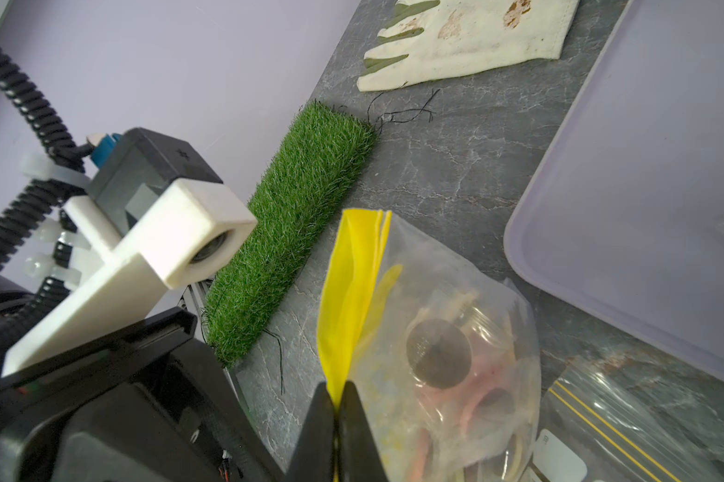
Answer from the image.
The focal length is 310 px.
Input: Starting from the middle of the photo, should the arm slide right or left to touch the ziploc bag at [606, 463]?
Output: right
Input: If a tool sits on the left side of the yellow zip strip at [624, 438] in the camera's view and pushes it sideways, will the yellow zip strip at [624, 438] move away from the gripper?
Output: yes
